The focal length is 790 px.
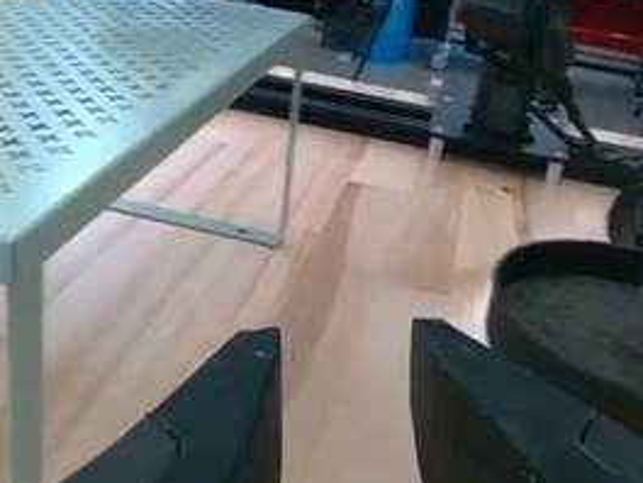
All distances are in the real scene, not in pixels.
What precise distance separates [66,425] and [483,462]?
0.296m

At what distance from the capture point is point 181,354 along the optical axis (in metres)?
0.398

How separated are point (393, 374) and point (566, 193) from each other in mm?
340

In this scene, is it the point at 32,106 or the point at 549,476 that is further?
the point at 32,106

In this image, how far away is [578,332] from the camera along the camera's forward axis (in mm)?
316

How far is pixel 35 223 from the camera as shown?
0.184 meters

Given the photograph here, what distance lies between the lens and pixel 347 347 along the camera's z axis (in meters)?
0.430

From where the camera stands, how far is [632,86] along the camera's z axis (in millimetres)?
4118

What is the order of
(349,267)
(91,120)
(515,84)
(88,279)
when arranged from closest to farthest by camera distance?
(91,120)
(88,279)
(349,267)
(515,84)

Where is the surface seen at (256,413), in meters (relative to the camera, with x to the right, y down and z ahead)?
(-0.007, 0.017, 0.078)

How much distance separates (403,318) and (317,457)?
13.5cm

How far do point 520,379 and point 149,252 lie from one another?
42.2 centimetres

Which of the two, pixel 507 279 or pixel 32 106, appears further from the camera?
pixel 507 279

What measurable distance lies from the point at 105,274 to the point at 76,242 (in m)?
0.041

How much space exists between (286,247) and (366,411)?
163mm

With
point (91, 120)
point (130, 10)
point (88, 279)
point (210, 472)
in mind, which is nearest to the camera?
point (210, 472)

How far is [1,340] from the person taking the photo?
383 mm

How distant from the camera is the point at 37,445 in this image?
0.695 feet

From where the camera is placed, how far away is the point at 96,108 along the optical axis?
261 mm

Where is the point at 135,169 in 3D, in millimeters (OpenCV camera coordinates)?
(-57, -22, 236)

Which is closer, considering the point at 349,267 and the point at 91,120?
the point at 91,120

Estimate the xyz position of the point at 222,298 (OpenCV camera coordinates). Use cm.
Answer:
(-5.7, 3.3, 45.3)

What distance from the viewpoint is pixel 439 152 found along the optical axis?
726mm
